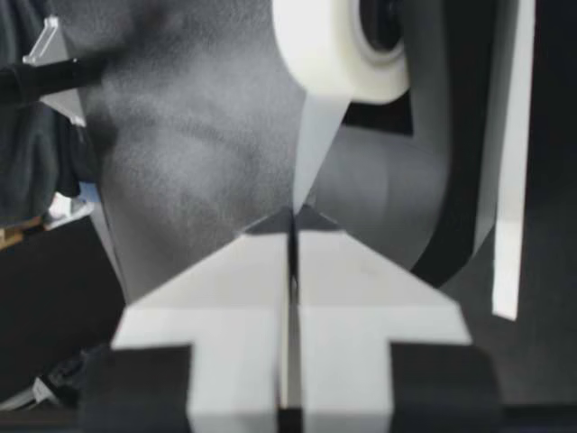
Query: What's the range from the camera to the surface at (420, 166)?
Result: approx. 6.7 inches
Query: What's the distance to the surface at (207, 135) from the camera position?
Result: approx. 11.9 inches
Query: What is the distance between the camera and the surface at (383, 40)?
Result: approx. 6.0 inches
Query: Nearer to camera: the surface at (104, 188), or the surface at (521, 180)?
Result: the surface at (521, 180)
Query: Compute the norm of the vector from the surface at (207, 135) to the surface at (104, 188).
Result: approx. 6.1 inches
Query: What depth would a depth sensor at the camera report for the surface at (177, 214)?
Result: approx. 14.2 inches
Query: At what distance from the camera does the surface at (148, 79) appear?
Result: approx. 12.8 inches
